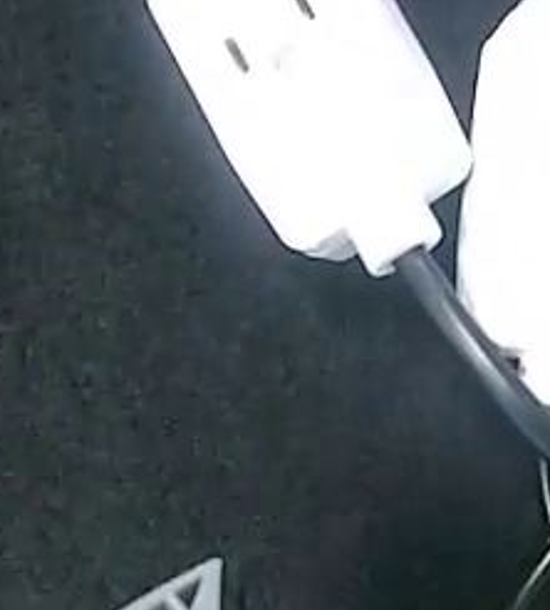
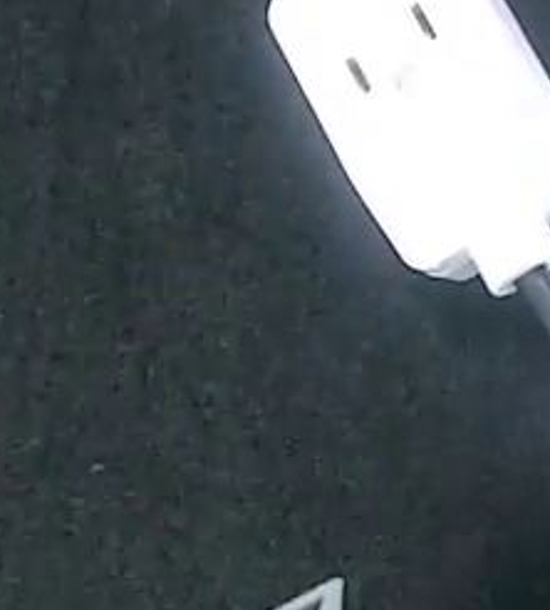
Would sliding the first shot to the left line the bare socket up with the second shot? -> no
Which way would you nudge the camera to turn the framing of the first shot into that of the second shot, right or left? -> left
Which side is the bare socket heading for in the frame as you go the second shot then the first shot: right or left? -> left
